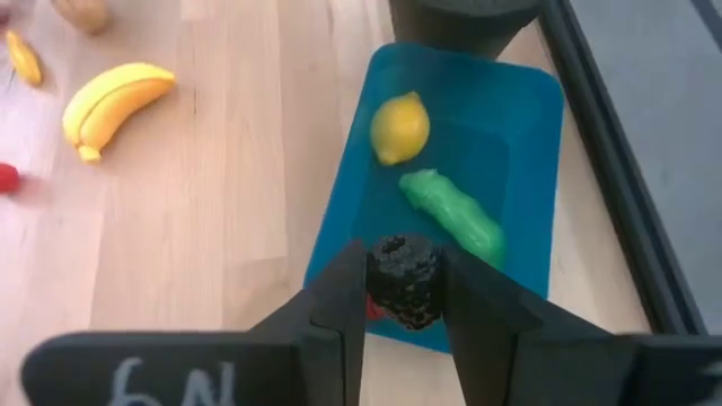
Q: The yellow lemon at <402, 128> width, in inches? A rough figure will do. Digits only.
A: 2
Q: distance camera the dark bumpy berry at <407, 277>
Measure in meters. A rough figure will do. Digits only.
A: 0.09
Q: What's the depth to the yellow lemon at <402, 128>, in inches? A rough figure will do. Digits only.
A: 10
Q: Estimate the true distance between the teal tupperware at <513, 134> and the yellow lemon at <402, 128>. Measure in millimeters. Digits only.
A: 98
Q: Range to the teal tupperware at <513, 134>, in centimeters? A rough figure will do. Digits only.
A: 29
